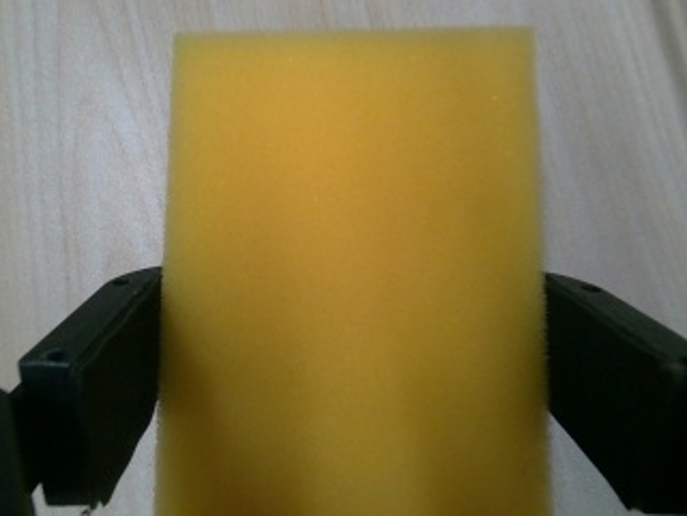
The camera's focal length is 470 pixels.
> Is it pixel (x=164, y=396) or pixel (x=20, y=201) that's closer to the camera?
Pixel (x=164, y=396)
> Estimate the distance that separates pixel (x=640, y=177) and the sponge at (x=351, y=248).
0.091 metres
> how far away is pixel (x=640, y=177) from the camera in this shot
0.124 metres
